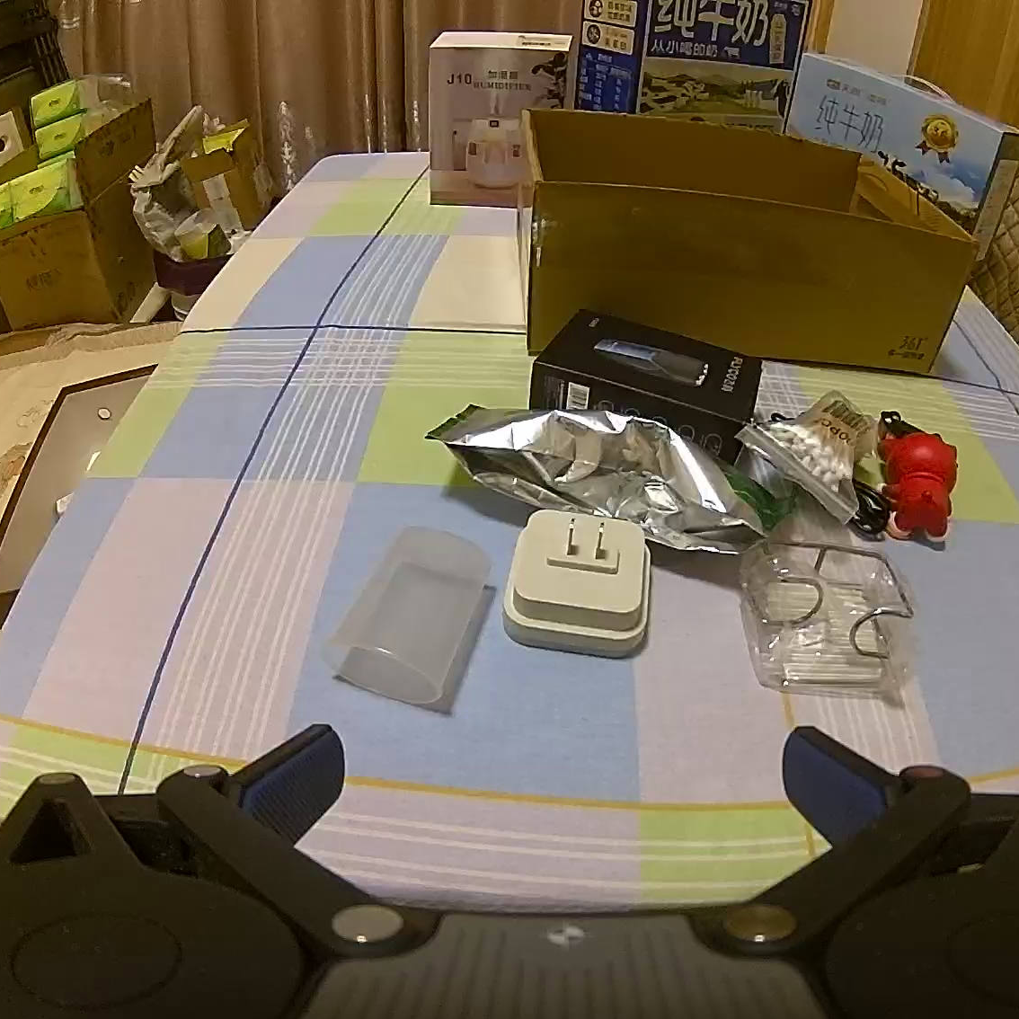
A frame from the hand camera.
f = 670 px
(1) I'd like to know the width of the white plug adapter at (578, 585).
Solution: Approximately 6.2 cm
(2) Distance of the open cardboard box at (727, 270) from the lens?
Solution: Approximately 40.8 cm
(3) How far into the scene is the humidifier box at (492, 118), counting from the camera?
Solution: Approximately 54.4 cm
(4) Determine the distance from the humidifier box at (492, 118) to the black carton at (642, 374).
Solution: Approximately 38.9 cm
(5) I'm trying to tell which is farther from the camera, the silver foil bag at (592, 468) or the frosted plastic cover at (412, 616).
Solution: The silver foil bag
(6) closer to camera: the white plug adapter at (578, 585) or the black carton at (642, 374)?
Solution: The white plug adapter
